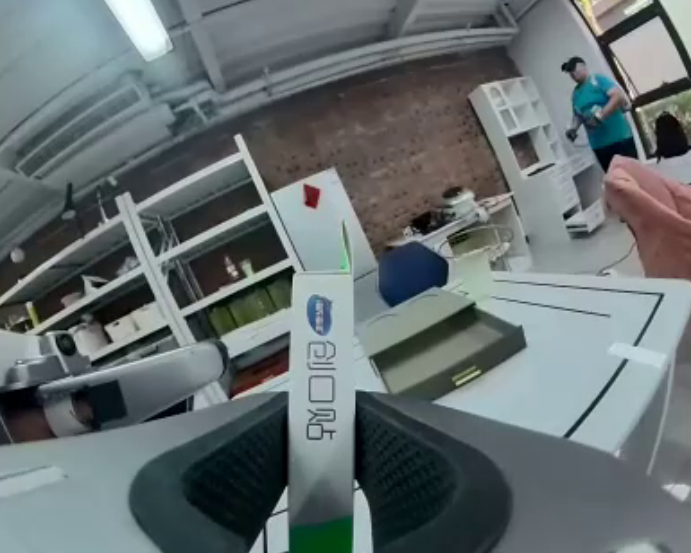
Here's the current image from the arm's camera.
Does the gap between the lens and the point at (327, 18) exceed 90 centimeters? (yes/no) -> yes
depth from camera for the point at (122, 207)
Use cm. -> 161 centimeters
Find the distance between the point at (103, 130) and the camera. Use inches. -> 61 inches
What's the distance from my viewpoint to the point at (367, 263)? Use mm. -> 2099 millimeters
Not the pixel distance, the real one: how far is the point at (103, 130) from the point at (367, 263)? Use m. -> 2.47 meters
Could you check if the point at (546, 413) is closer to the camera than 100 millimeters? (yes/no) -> no
